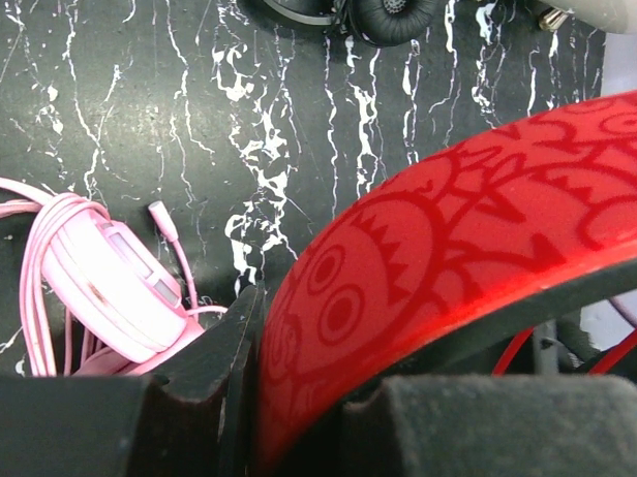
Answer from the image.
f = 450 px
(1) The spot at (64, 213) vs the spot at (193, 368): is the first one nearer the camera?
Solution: Nope
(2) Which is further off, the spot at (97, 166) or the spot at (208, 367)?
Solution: The spot at (97, 166)
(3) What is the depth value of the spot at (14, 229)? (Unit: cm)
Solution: 29 cm
